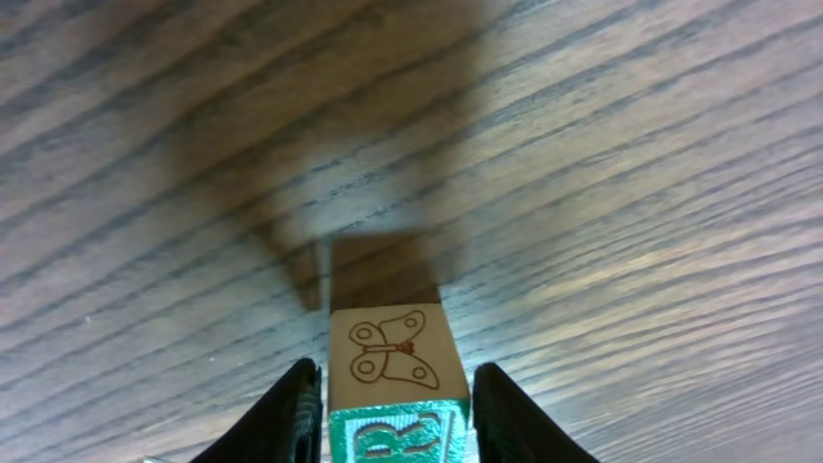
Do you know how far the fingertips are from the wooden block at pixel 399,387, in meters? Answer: 0.005 meters
